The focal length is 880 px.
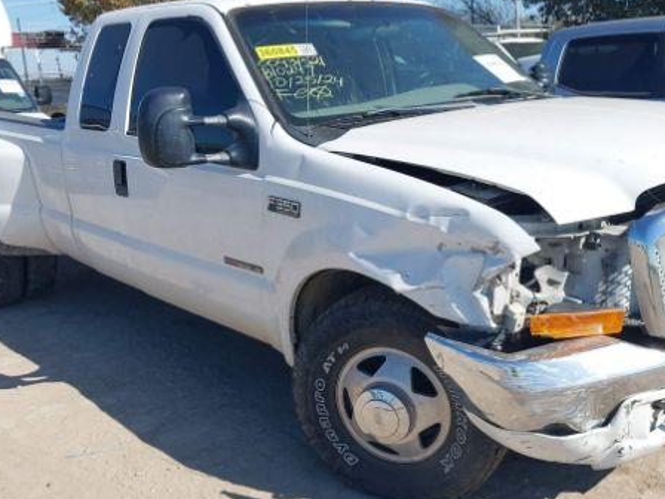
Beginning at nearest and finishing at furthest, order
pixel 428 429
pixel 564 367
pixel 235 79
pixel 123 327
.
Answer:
pixel 564 367 → pixel 428 429 → pixel 235 79 → pixel 123 327

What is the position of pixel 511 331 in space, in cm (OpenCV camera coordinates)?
(58, 27, 281)

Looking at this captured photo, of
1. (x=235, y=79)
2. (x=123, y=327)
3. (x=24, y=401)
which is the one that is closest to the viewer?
(x=235, y=79)

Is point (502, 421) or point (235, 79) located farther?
point (235, 79)

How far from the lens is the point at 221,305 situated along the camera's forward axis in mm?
4161

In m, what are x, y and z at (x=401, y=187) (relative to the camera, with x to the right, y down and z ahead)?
(0.24, -0.22, 3.11)

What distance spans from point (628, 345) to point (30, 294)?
509cm

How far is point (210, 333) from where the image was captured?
5740 millimetres

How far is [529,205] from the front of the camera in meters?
3.11

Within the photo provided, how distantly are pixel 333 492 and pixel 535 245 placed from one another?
1.50 metres

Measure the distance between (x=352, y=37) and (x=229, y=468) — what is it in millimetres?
2120

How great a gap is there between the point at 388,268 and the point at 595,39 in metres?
4.44

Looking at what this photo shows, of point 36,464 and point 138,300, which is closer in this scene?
point 36,464

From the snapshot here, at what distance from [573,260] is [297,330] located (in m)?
1.29

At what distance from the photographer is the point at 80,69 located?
207 inches

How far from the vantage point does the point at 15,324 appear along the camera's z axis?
6.27 m

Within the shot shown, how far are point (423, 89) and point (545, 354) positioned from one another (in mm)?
1826

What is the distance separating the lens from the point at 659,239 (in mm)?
2753

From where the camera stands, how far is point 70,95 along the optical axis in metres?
5.28

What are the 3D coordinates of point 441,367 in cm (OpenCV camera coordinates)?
(36, 39, 292)

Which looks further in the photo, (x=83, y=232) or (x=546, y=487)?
(x=83, y=232)

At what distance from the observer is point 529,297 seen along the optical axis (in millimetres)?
2861

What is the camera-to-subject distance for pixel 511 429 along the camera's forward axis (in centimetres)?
288
